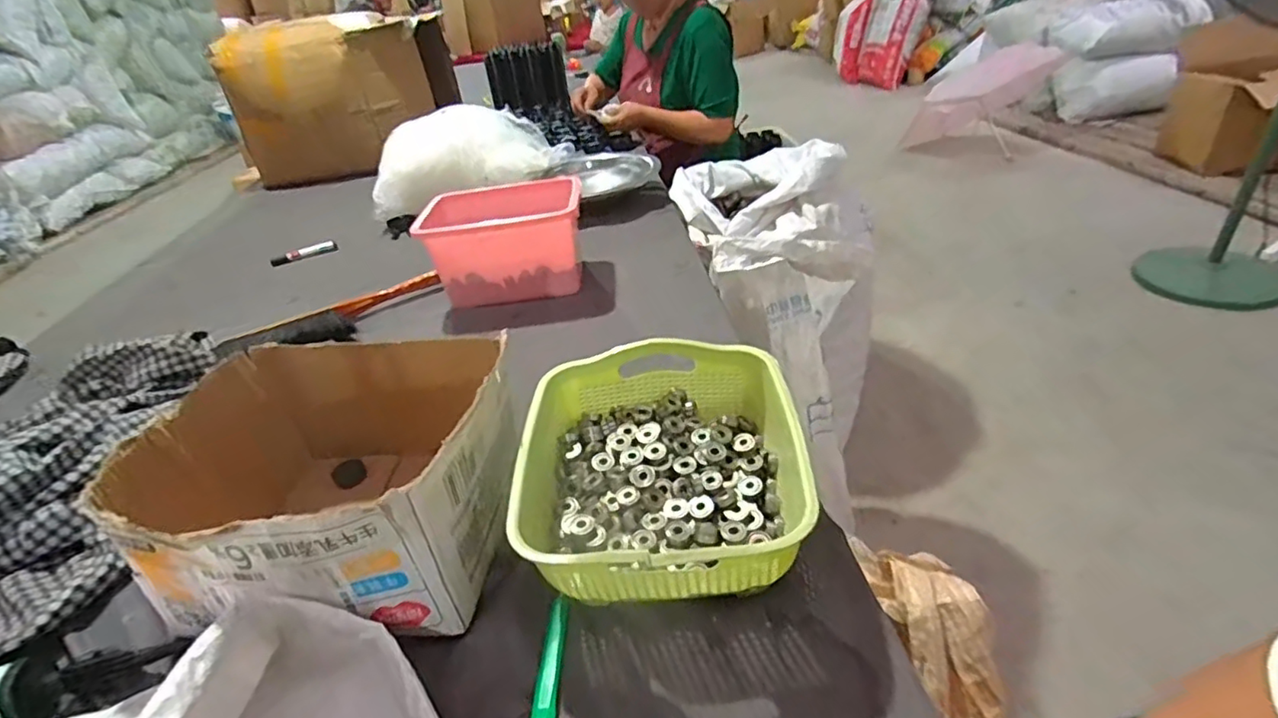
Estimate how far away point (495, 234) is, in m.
0.948
